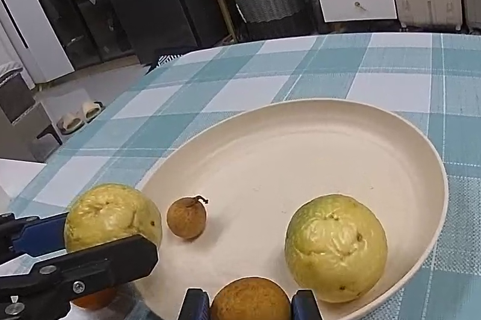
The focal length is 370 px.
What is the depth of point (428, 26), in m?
1.441
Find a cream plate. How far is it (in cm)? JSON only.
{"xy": [262, 162], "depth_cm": 29.1}
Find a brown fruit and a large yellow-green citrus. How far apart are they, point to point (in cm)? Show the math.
Brown fruit: pixel (253, 308), depth ≈ 11.9 cm
Large yellow-green citrus: pixel (336, 246), depth ≈ 15.9 cm
Offset in the image plane ≈ 4.1 cm
Depth offset = 15.9 − 11.9 = 4.0 cm
Total distance = √(offset in the image plane² + depth offset²) = √(4.1² + 4.0²) = 5.7 cm
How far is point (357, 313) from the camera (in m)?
0.152
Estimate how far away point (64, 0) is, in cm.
225.3
